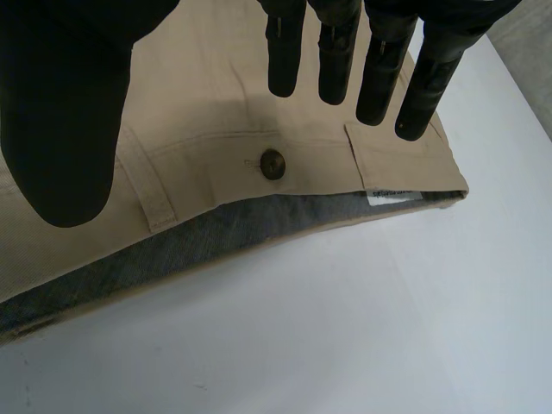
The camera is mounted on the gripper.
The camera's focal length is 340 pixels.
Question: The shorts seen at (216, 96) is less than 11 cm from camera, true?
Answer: No.

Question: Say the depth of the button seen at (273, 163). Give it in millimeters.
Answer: 205 mm.

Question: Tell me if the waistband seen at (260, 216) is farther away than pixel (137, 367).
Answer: Yes.

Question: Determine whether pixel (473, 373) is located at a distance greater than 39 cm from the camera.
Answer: No.

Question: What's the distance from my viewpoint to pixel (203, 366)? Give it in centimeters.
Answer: 15.8 cm.

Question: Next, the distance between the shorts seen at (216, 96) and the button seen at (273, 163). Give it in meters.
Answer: 0.053 m.

